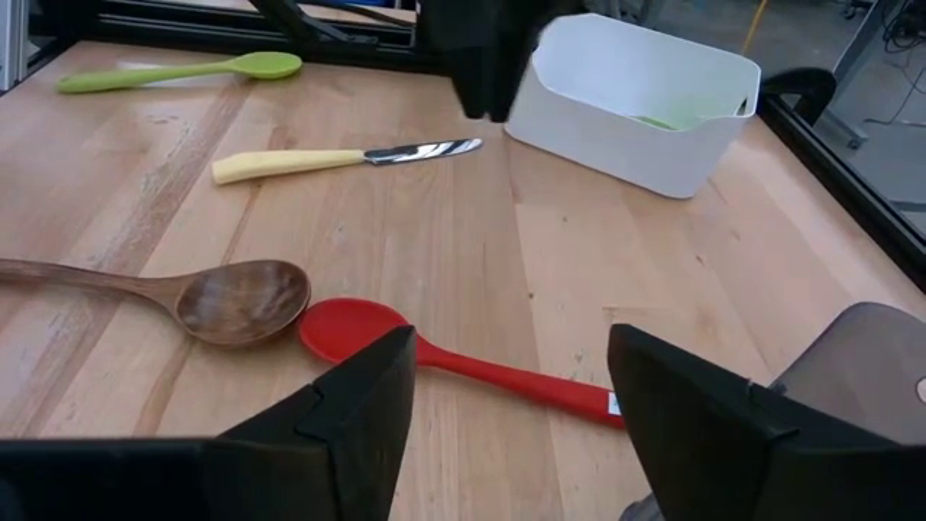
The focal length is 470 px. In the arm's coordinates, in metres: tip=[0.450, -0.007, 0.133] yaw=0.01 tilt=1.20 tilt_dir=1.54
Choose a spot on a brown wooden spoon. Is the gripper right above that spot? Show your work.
Brown wooden spoon: at (233, 303)
Spot straight below the gripper: below the image
Gap right in the image ≈ -0.125 m
Gap up in the image ≈ 0.101 m
Image right, in the arm's axes = (cos(yaw), sin(yaw)) = (cos(0.01), sin(0.01)) = (1.000, 0.010)
Image up, in the arm's axes = (-sin(yaw), cos(yaw)) = (-0.010, 1.000)
Move = gap right · image right + gap up · image up = -0.125 · (1.000, 0.010) + 0.101 · (-0.010, 1.000) = (-0.126, 0.100) m
New position = tip + move = (0.450, -0.007) + (-0.126, 0.100) = (0.324, 0.093) m
Distance to move = √((-0.126)² + 0.100²) = 0.161 m
Lined up (within 0.02 m)? 0.161 ≥ 0.02, so no
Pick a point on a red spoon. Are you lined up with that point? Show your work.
Red spoon: at (342, 323)
Spot straight below the gripper: below the image
Gap right in the image ≈ -0.068 m
Gap up in the image ≈ 0.097 m
Image right, in the arm's axes = (cos(yaw), sin(yaw)) = (cos(0.01), sin(0.01)) = (1.000, 0.010)
Image up, in the arm's axes = (-sin(yaw), cos(yaw)) = (-0.010, 1.000)
Move = gap right · image right + gap up · image up = -0.068 · (1.000, 0.010) + 0.097 · (-0.010, 1.000) = (-0.069, 0.096) m
New position = tip + move = (0.450, -0.007) + (-0.069, 0.096) = (0.381, 0.089) m
Distance to move = √((-0.069)² + 0.096²) = 0.118 m
Lined up (within 0.02 m)? 0.118 ≥ 0.02, so no
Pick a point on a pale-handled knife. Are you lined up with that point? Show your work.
Pale-handled knife: at (249, 165)
Spot straight below the gripper: below the image
Gap right in the image ≈ -0.161 m
Gap up in the image ≈ 0.231 m
Image right, in the arm's axes = (cos(yaw), sin(yaw)) = (cos(0.01), sin(0.01)) = (1.000, 0.010)
Image up, in the arm's axes = (-sin(yaw), cos(yaw)) = (-0.010, 1.000)
Move = gap right · image right + gap up · image up = -0.161 · (1.000, 0.010) + 0.231 · (-0.010, 1.000) = (-0.163, 0.229) m
New position = tip + move = (0.450, -0.007) + (-0.163, 0.229) = (0.287, 0.222) m
Distance to move = √((-0.163)² + 0.229²) = 0.281 m
Lined up (within 0.02 m)? 0.281 ≥ 0.02, so no
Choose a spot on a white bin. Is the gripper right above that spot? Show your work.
White bin: at (615, 73)
Spot straight below the gripper: below the image
Gap right in the image ≈ 0.145 m
Gap up in the image ≈ 0.408 m
Image right, in the arm's axes = (cos(yaw), sin(yaw)) = (cos(0.01), sin(0.01)) = (1.000, 0.010)
Image up, in the arm's axes = (-sin(yaw), cos(yaw)) = (-0.010, 1.000)
Move = gap right · image right + gap up · image up = 0.145 · (1.000, 0.010) + 0.408 · (-0.010, 1.000) = (0.141, 0.409) m
New position = tip + move = (0.450, -0.007) + (0.141, 0.409) = (0.591, 0.402) m
Distance to move = √(0.141² + 0.409²) = 0.433 m
Lined up (within 0.02 m)? 0.433 ≥ 0.02, so no
